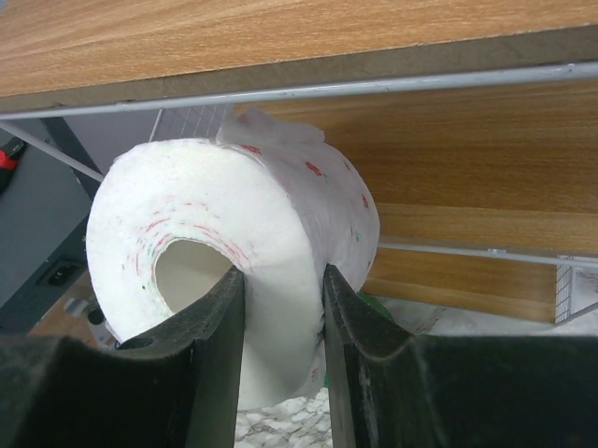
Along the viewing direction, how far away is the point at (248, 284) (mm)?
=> Maybe 133 millimeters.
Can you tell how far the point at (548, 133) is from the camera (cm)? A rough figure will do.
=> The point at (548, 133) sits about 21 centimeters away.
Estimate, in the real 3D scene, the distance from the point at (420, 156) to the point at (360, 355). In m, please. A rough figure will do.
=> They're about 0.20 meters apart.
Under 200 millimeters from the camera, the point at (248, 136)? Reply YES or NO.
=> YES
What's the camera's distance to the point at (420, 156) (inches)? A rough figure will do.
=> Around 10 inches.
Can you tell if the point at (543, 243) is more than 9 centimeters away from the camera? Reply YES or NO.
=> YES
